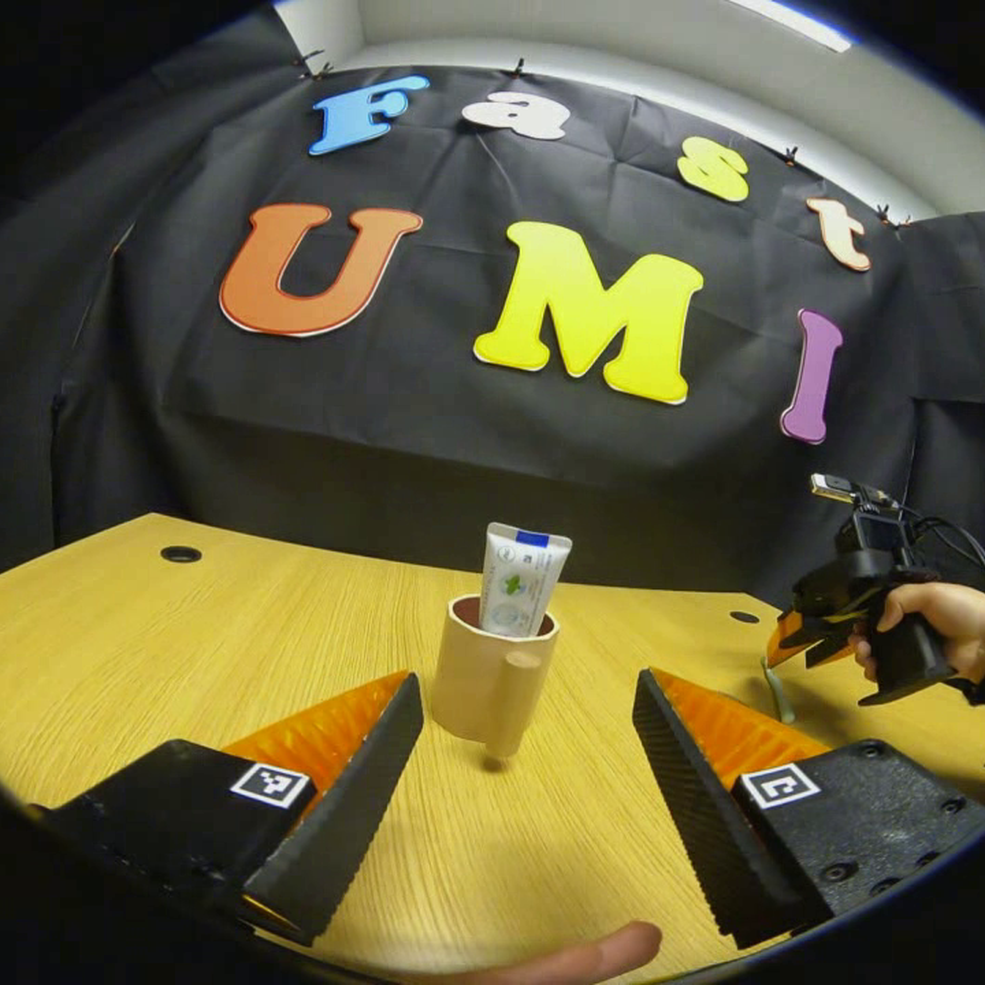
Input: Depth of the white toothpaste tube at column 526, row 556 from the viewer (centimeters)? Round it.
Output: 24 centimeters.
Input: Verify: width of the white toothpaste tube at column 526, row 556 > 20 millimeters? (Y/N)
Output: Y.
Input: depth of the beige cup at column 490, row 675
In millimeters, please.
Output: 244 millimeters.
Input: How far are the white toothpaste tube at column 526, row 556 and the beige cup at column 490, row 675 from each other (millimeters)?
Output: 87 millimeters.
